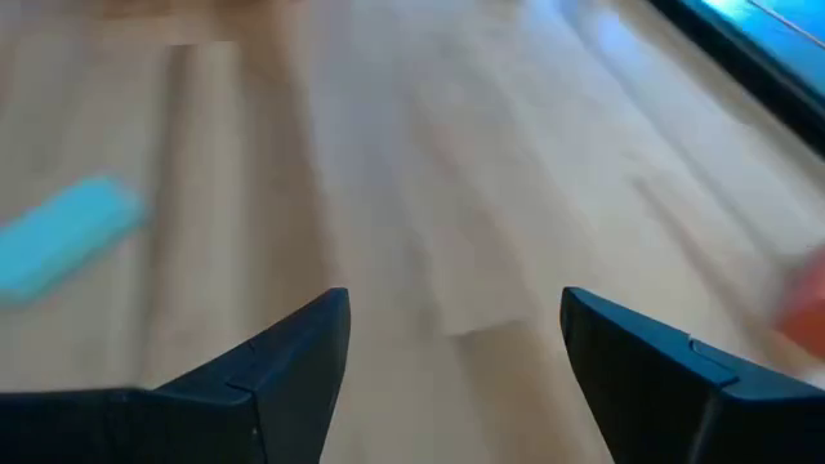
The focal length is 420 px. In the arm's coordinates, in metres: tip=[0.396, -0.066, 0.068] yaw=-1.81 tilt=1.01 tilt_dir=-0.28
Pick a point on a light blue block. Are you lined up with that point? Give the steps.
Light blue block: at (84, 218)
Spot straight below the gripper: (434, 392)
Offset right in the picture ~ -0.162 m
Offset up in the picture ~ 0.068 m
Picture right, in the arm's axes = (cos(yaw), sin(yaw)) = (cos(-1.81), sin(-1.81)) = (-0.237, -0.972)
Picture up, in the arm's axes = (-sin(yaw), cos(yaw)) = (0.972, -0.237)
Move = offset right * picture right + offset up * picture up = -0.162 * (-0.237, -0.972) + 0.068 * (0.972, -0.237) = (0.104, 0.141) m
Target = tip + move = (0.396, -0.066) + (0.104, 0.141) = (0.500, 0.075) m
Length of the move = sqrt(0.104**2 + 0.141**2) = 0.175 m
Lined up (within 0.02 m)? 0.175 >= 0.02, so no
